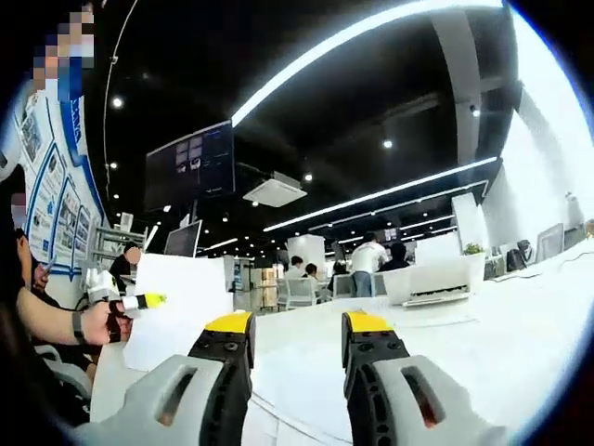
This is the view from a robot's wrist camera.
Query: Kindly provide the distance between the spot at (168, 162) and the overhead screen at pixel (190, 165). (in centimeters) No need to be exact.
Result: Roughly 17 centimeters.
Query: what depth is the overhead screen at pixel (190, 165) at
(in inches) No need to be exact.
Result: Looks like 31 inches.
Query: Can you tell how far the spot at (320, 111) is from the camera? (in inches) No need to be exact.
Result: It's roughly 91 inches from the lens.
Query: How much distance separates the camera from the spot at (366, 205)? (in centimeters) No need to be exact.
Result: It's about 516 centimeters away.
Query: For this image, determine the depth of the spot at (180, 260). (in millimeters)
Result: It's 367 millimeters away.
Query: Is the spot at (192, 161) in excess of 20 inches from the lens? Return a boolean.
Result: True
